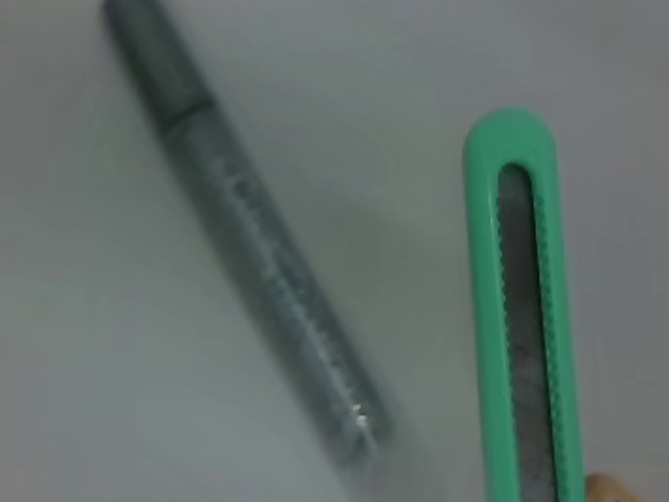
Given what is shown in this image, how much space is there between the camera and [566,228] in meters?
0.261

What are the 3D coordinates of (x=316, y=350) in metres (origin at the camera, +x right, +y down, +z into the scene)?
(-0.004, 0.020, 0.228)

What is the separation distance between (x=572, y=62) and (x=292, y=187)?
7.7 cm

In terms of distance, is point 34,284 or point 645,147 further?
point 645,147

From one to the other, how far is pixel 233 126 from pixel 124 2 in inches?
1.37

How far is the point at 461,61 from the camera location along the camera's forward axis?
0.268 metres

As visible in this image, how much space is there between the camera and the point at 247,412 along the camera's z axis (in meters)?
0.232

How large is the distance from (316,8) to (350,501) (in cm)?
11.1

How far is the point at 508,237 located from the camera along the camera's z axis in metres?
0.171

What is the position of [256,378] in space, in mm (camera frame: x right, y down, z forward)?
(-16, 26, 234)

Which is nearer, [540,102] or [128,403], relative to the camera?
[128,403]

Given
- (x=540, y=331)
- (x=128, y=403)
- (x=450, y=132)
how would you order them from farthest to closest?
1. (x=450, y=132)
2. (x=128, y=403)
3. (x=540, y=331)

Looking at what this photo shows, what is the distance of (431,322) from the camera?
0.247 meters

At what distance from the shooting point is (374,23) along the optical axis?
26.5cm

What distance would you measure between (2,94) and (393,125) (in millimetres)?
86

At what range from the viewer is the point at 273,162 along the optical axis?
24.9 cm

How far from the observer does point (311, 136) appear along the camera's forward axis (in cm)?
25.3

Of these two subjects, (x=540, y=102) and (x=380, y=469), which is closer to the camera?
(x=380, y=469)

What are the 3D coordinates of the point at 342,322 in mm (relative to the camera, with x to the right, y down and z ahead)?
(2, 15, 242)

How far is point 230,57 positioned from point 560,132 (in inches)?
3.10

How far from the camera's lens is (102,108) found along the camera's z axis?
24.3cm

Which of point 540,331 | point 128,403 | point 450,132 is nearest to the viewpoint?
point 540,331
